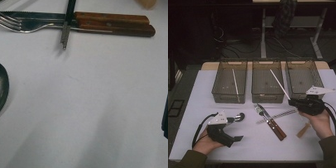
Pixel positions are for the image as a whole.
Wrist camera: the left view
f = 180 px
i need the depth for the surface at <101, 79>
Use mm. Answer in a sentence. The camera is separated from the surface at <101, 79> by 174 millimeters.
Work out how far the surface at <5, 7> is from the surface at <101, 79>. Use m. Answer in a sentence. Between the surface at <5, 7> and the surface at <101, 79>, the distance is 0.152 meters.
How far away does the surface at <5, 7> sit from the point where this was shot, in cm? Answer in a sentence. The depth of the surface at <5, 7> is 21.3 centimeters.
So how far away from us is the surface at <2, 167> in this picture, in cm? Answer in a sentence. The camera sees the surface at <2, 167> at a depth of 10.7 centimeters.
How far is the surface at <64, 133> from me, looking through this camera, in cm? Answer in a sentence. From the lens, the surface at <64, 133> is about 13.2 centimeters away.
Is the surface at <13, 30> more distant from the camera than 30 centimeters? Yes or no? no
